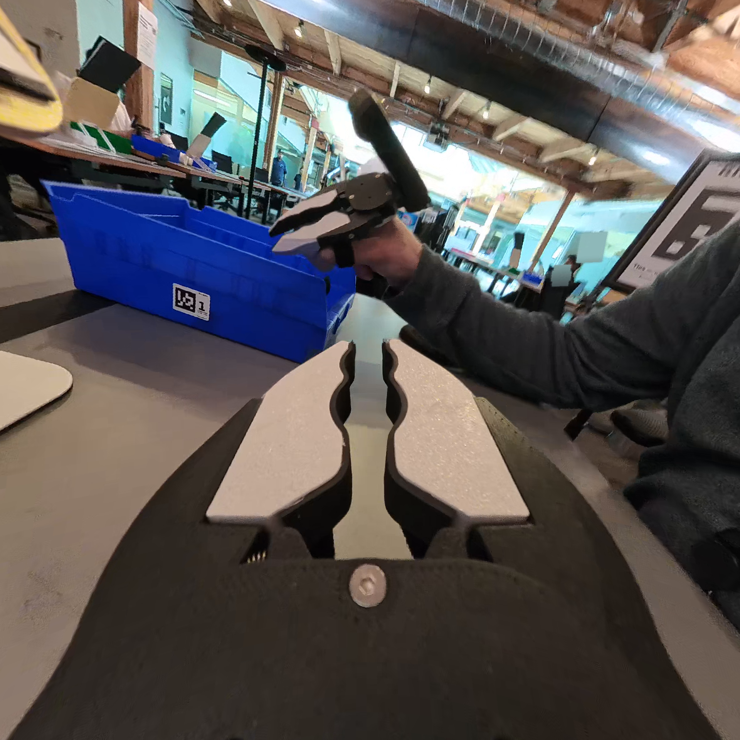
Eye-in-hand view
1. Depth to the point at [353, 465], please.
about 0.244 m
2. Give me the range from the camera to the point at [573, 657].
about 0.043 m
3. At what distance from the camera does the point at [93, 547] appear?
about 0.146 m
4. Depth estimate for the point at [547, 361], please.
about 0.417 m
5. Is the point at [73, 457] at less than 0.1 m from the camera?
nope
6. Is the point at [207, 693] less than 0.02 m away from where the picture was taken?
nope
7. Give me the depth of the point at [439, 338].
about 0.431 m
